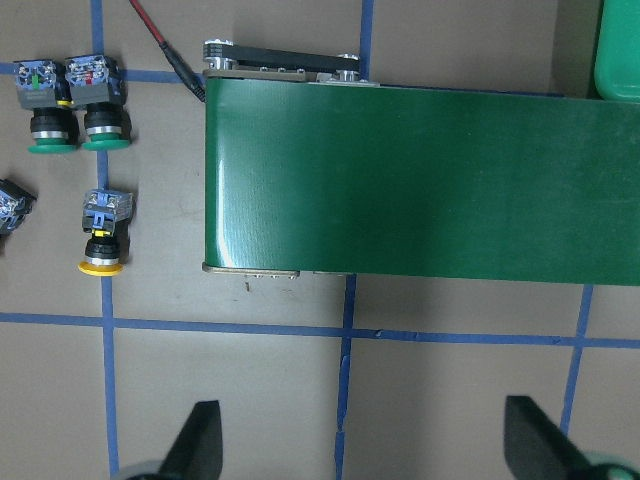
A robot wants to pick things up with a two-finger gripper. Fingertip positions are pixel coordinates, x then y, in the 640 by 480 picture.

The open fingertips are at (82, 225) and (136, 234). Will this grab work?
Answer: Yes

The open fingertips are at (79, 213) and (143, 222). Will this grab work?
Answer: Yes

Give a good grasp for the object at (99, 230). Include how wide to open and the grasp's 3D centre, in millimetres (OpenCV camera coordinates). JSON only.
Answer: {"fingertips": [[76, 233], [147, 226]], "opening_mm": 69, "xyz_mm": [-200, -12, 440]}

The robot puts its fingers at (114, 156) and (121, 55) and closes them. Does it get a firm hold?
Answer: Yes

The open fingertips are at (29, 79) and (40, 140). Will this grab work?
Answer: No

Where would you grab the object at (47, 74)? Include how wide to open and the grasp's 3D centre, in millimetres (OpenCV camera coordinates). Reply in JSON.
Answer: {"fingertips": [[75, 55], [90, 156]], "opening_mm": 90, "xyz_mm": [-218, -123, 420]}

